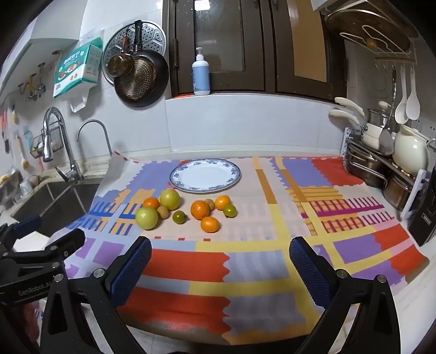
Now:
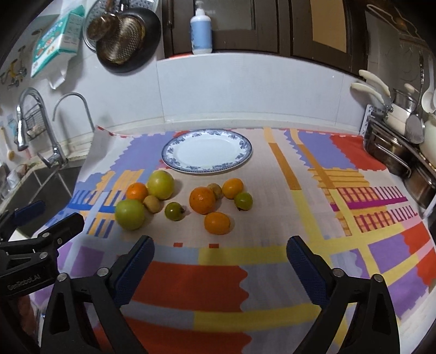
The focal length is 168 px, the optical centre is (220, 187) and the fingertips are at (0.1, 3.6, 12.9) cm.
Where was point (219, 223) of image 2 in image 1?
[211, 224]
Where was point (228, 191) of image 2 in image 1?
[219, 204]
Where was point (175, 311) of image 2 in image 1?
[175, 281]
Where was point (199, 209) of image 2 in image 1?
[197, 215]
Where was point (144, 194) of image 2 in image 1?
[157, 205]
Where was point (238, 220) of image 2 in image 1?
[225, 224]
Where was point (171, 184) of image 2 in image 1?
[177, 199]
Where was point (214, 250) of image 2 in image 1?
[207, 242]
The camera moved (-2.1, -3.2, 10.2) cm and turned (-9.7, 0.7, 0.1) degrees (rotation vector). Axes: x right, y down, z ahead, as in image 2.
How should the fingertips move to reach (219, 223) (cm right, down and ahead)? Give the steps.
Same point in image 1: (211, 224)
Lens distortion: small
Without the rotation = (211, 224) rotated by (9.7, -0.7, -0.1) degrees = (209, 195)
Shift in y = 195 - 223 = -28 px
Pixels from centre = 195 - 187 = 8 px
Depth = (focal length * move down - pixels from centre * move ahead) / shift = (168 * (-3.2) - 8 * 10.2) / (-28) = (-537.6 - 81.6) / (-28) = -619.2 / (-28) = 22.1 cm
Right of the camera = (x - centre x) * depth / focal length = (219 - 220) * 22.1 / 168 = -0.1 cm
Down from the camera = (y - centre y) * depth / focal length = (223 - 187) * 22.1 / 168 = 4.7 cm
From the fingertips = (right, down, depth) - fingertips = (-0.1, 4.7, 22.1) - (0.1, 3.6, 12.9) = (-0.2, 1.1, 9.2) cm
Between the fingers? no
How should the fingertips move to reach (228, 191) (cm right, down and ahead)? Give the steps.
Same point in image 1: (219, 204)
Lens distortion: small
Without the rotation = (219, 204) rotated by (9.7, -0.7, -0.1) degrees = (217, 175)
Shift in y = 175 - 191 = -16 px
Pixels from centre = 175 - 187 = -12 px
Depth = (focal length * move down - pixels from centre * move ahead) / shift = (168 * (-3.2) - (-12) * 10.2) / (-16) = (-537.6 - (-122.4)) / (-16) = -415.2 / (-16) = 25.9 cm
Right of the camera = (x - centre x) * depth / focal length = (228 - 220) * 25.9 / 168 = 1.2 cm
Down from the camera = (y - centre y) * depth / focal length = (191 - 187) * 25.9 / 168 = 0.6 cm
From the fingertips = (right, down, depth) - fingertips = (1.2, 0.6, 25.9) - (0.1, 3.6, 12.9) = (1.1, -3.0, 13.0) cm
Between the fingers? no
